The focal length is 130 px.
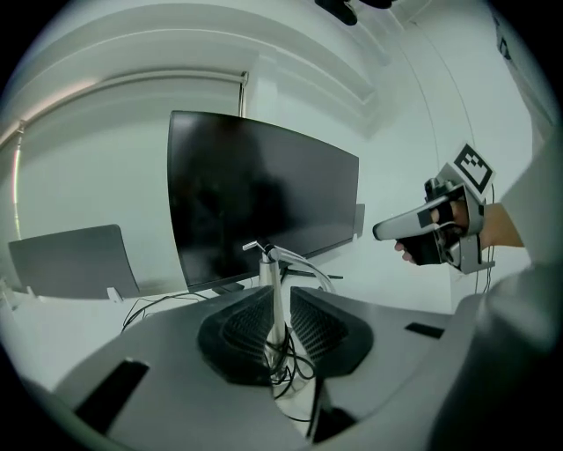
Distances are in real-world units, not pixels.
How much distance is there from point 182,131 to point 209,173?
0.093 meters

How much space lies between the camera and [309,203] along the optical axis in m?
0.364

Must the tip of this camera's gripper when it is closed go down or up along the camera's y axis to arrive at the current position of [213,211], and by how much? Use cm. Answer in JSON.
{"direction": "up", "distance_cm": 7.7}

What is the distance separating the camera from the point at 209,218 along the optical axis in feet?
0.771

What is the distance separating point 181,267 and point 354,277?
1.773ft

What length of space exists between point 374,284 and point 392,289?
68mm

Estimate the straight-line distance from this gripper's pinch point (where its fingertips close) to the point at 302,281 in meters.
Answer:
0.364

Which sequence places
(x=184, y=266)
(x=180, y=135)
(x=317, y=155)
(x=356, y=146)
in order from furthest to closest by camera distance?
(x=356, y=146) > (x=317, y=155) > (x=184, y=266) > (x=180, y=135)

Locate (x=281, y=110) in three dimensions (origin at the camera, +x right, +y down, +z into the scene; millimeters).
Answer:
(-4, -515, 494)

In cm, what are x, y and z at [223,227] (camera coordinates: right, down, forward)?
(-11.6, 0.7, 25.4)

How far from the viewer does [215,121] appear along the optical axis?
7.77 inches

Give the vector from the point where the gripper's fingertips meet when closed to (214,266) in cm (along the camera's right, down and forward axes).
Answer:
(-15.1, 3.7, 14.7)

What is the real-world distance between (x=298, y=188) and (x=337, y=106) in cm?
81.6

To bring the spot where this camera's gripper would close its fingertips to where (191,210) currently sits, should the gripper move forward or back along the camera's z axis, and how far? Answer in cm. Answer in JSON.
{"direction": "forward", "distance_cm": 10.4}

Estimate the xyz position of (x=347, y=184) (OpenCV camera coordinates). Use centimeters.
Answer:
(23.9, -14.5, 44.8)

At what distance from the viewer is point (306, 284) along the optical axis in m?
0.425

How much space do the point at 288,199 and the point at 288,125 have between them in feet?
1.437

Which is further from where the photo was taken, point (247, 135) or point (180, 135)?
point (247, 135)

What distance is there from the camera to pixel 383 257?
1.880 ft

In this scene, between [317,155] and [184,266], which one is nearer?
[184,266]

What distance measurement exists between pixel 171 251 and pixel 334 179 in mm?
754

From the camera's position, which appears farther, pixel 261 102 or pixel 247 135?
pixel 261 102

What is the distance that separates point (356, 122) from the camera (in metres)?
0.776

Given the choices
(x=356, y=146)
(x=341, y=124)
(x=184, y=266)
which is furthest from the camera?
(x=356, y=146)

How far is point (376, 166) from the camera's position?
87.1 centimetres

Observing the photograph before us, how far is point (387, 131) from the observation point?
2.435 feet

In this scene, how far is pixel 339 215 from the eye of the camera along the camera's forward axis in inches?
17.98
